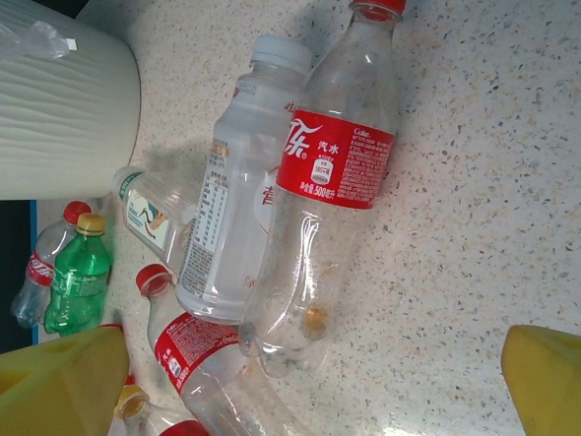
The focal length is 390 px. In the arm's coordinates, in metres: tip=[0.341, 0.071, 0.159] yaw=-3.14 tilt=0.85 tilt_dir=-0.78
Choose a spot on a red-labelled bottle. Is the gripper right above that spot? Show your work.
Red-labelled bottle: pixel (331, 160)
Going straight down, the gripper lands at: (486, 287)
Gap right in the picture ≈ -0.059 m
Gap up in the picture ≈ 0.068 m
Picture right, in the arm's axes = (cos(yaw), sin(yaw)) = (cos(-3.14), sin(-3.14)) = (-1.000, -0.002)
Picture up, in the arm's axes = (-sin(yaw), cos(yaw)) = (0.002, -1.000)
Move = gap right × picture right + gap up × picture up = -0.059 × (-1.000, -0.002) + 0.068 × (0.002, -1.000) = (0.059, -0.068) m
New position = tip + move = (0.341, 0.071) + (0.059, -0.068) = (0.400, 0.003) m
Distance to move = √(0.059² + (-0.068)²) = 0.090 m
Lined up (within 0.02 m)? 0.090 ≥ 0.02, so no
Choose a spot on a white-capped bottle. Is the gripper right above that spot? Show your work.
White-capped bottle: pixel (237, 200)
Going straight down, the gripper lands at: (486, 287)
Gap right in the picture ≈ -0.134 m
Gap up in the picture ≈ 0.053 m
Picture right, in the arm's axes = (cos(yaw), sin(yaw)) = (cos(-3.14), sin(-3.14)) = (-1.000, -0.002)
Picture up, in the arm's axes = (-sin(yaw), cos(yaw)) = (0.002, -1.000)
Move = gap right × picture right + gap up × picture up = -0.134 × (-1.000, -0.002) + 0.053 × (0.002, -1.000) = (0.134, -0.053) m
New position = tip + move = (0.341, 0.071) + (0.134, -0.053) = (0.475, 0.018) m
Distance to move = √(0.134² + (-0.053)²) = 0.144 m
Lined up (within 0.02 m)? 0.144 ≥ 0.02, so no
